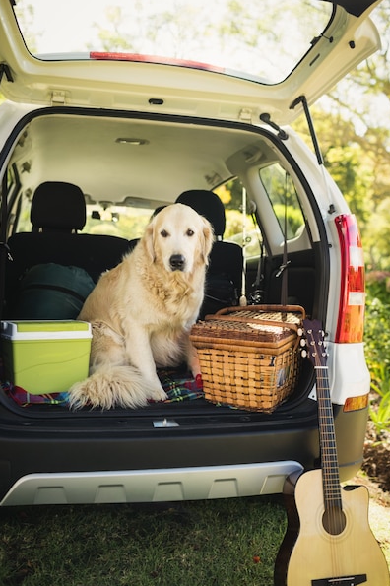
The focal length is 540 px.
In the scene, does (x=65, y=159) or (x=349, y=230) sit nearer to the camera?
(x=349, y=230)

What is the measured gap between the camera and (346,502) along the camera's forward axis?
2.10 metres

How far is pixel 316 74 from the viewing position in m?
2.49

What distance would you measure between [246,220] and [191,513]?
268 cm

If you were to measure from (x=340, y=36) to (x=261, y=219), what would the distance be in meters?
1.86

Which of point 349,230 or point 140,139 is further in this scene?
point 140,139

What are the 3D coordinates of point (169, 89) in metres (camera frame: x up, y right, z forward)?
(0.95, -0.12, 2.54)

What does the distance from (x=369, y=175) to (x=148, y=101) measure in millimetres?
9984

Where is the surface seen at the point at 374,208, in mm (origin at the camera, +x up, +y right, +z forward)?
(1925, 4086, 12299)

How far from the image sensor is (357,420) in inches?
94.8

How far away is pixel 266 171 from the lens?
156 inches

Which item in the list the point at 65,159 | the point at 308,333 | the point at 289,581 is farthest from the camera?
the point at 65,159

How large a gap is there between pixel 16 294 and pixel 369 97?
930 cm

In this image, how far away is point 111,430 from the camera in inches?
83.7

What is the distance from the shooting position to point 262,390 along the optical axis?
94.4 inches

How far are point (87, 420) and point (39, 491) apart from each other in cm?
33

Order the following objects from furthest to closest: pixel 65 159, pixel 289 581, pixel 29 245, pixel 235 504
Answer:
1. pixel 65 159
2. pixel 29 245
3. pixel 235 504
4. pixel 289 581

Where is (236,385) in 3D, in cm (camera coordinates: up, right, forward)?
(-43, 19, 248)

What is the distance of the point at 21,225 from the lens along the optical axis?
17.3 ft

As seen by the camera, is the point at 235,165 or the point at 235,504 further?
the point at 235,165

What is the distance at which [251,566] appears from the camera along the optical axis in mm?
2312

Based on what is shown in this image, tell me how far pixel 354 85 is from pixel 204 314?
8397 mm

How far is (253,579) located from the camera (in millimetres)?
2224
